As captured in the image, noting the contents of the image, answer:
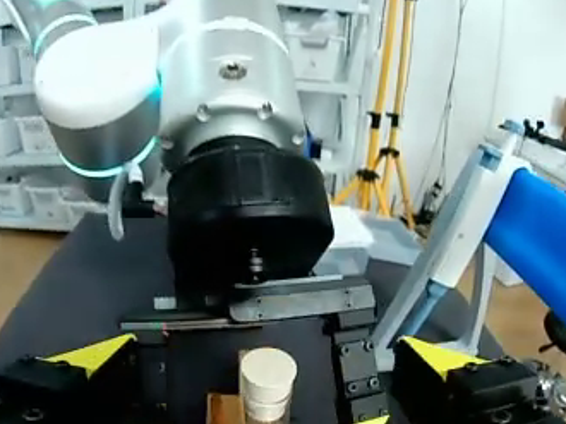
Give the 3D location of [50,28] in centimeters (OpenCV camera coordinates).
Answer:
(-29.1, -23.4, 34.4)

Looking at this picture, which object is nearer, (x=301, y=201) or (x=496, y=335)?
(x=301, y=201)

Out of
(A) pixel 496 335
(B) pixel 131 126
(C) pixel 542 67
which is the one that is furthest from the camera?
(C) pixel 542 67

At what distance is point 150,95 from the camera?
0.839 feet

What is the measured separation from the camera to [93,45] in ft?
0.752

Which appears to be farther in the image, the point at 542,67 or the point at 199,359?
the point at 542,67

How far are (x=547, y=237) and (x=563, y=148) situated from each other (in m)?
2.140

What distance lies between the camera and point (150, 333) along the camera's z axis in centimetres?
16.4

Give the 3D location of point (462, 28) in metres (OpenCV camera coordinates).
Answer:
(1.292, -1.309, 2.120)

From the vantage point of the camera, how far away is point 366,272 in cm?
58.2

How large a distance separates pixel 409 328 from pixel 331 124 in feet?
6.933

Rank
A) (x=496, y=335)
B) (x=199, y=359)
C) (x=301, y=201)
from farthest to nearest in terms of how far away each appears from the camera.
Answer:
(x=496, y=335) → (x=199, y=359) → (x=301, y=201)

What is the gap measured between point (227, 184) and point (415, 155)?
8.439ft

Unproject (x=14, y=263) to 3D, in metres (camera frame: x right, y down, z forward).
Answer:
(-1.539, 0.294, 1.649)

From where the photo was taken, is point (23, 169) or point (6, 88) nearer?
point (6, 88)

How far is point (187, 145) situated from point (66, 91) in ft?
0.362

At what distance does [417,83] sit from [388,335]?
7.512 ft

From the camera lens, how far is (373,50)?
1638mm

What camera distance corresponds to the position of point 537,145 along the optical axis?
1.751 metres

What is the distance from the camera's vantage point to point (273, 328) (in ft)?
1.482

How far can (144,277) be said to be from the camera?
0.525 meters

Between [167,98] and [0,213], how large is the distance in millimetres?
2470

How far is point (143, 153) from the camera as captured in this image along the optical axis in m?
0.299
